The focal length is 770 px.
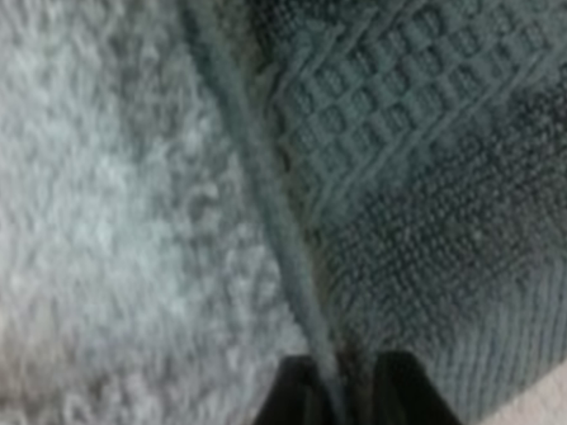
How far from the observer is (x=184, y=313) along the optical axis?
0.119 m

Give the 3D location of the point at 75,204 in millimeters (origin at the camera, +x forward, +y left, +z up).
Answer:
(108, 29, 1)

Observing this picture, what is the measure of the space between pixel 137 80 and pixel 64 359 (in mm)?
41

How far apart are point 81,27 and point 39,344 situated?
4.4 centimetres

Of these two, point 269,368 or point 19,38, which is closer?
point 19,38

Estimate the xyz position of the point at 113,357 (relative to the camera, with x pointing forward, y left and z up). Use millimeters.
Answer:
(111, 24, -21)

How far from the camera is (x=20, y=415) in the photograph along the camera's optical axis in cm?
10.4

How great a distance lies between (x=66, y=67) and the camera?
107 mm

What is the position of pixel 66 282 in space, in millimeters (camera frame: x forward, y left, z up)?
(107, 30, -10)

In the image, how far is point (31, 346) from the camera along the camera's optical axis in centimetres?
10.5

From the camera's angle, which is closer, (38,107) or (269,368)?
(38,107)

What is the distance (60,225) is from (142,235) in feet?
0.041

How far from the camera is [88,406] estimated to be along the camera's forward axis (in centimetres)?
10.9

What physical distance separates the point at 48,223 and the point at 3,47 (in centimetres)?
2.4

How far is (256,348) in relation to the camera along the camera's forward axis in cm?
12.7

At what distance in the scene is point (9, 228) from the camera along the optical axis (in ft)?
0.337

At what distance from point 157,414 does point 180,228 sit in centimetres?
2.8

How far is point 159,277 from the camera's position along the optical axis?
0.116 metres

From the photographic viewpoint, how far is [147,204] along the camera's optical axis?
115 mm
